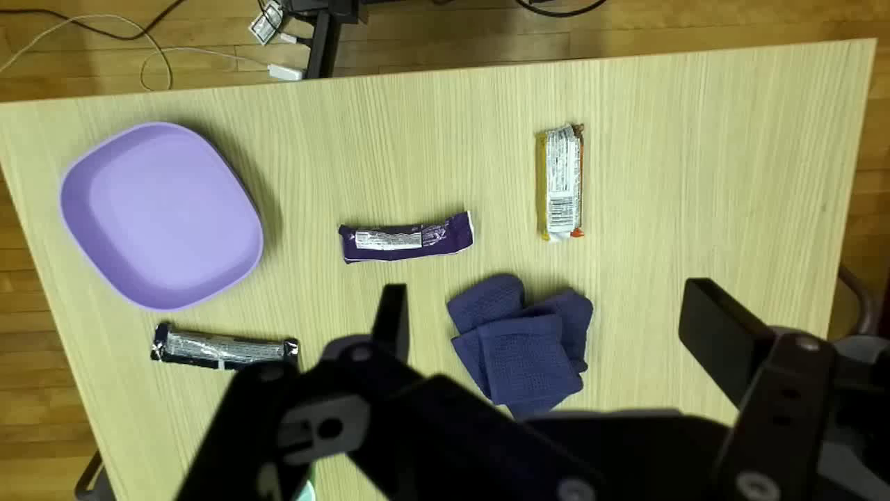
The distance from the camera to the tabletop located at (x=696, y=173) is 55.3 centimeters.
The distance from the camera to the barcode is 53.8 centimeters.
The distance from the camera to the purple wrapper located at (x=407, y=240) is 53.7 centimeters.
The distance from the camera to the black wrapper located at (x=224, y=350) is 58.0 centimeters.
The distance from the camera to the blue cloth is 53.5 centimeters.
The distance from the camera to the yellow wrapper located at (x=560, y=173) is 52.4 centimeters.
